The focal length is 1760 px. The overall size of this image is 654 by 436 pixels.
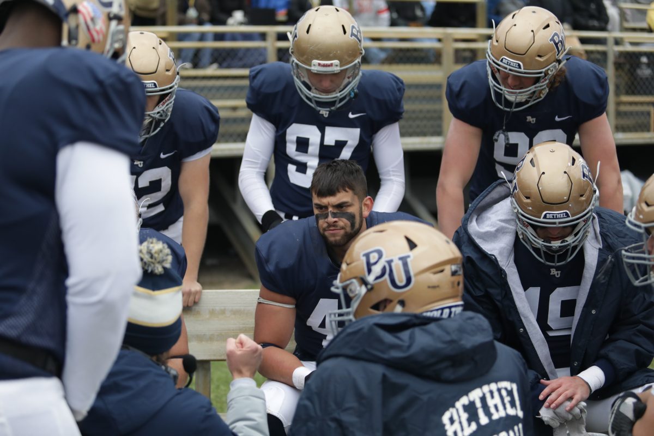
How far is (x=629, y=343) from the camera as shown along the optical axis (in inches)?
254

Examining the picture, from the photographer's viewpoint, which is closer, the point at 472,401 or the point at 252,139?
the point at 472,401

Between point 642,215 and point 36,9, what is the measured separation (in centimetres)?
211

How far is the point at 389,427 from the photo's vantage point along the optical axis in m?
4.23

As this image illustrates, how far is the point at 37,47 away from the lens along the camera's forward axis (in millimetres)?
3877

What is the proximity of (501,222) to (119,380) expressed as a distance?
278 centimetres

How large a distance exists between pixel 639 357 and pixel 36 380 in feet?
11.2

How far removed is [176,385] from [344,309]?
59.7 inches

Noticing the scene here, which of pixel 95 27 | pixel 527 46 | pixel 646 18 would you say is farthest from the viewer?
pixel 646 18

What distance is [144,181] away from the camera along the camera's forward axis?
319 inches

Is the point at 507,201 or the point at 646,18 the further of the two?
the point at 646,18

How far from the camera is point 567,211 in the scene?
6.24 metres

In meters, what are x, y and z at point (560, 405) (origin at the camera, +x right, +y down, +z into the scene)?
(0.81, 0.65, 6.14)

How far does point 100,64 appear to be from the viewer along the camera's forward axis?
139 inches

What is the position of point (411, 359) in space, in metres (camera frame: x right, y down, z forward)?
(0.20, 0.33, 4.11)

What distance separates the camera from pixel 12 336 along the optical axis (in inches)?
138

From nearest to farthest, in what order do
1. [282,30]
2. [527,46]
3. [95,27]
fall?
[95,27], [527,46], [282,30]

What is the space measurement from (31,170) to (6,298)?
27 cm

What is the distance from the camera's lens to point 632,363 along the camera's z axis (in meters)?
6.42

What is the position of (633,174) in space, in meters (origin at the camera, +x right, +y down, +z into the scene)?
(3.50, -0.50, 20.08)

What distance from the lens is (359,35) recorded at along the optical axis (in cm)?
821

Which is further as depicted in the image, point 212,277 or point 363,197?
point 212,277

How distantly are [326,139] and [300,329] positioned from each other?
1.52 meters
